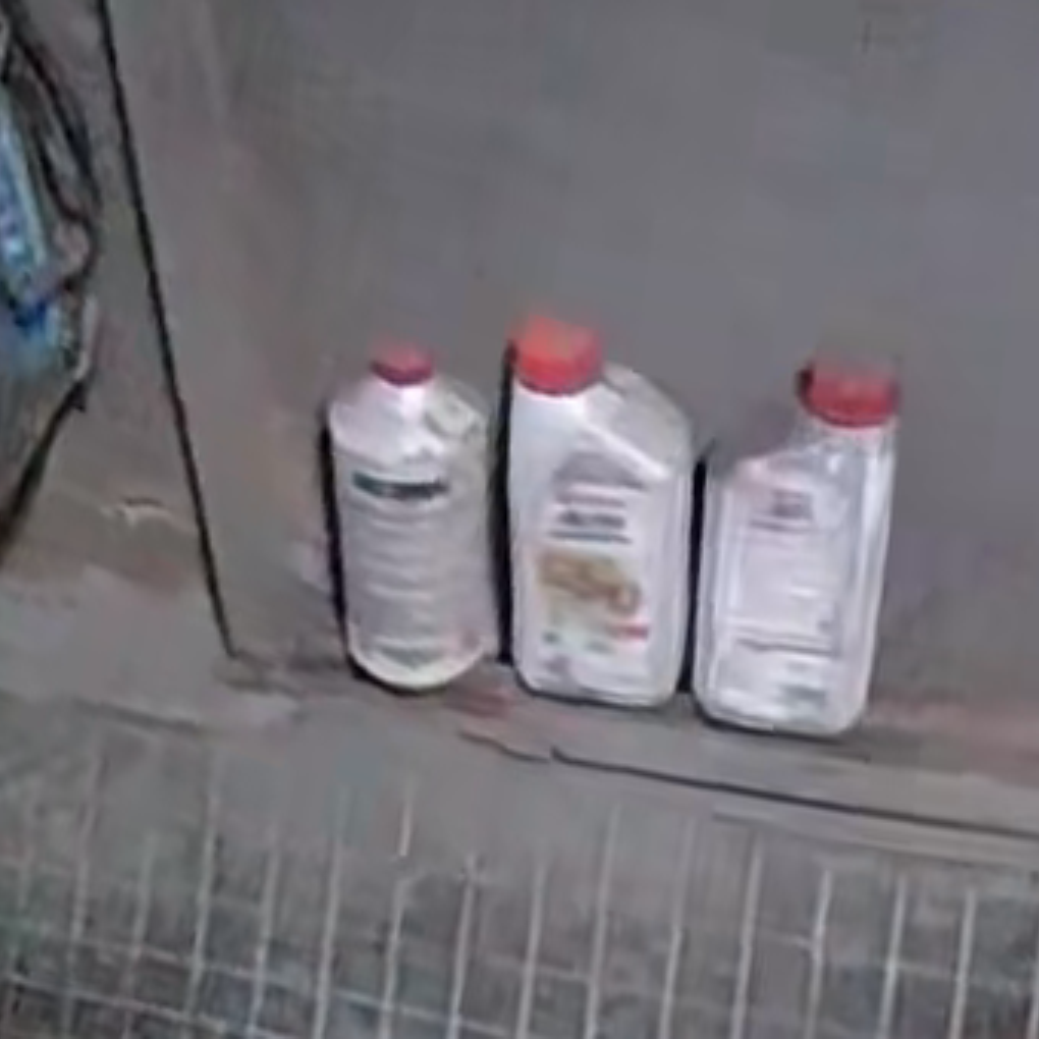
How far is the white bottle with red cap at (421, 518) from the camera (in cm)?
110.6
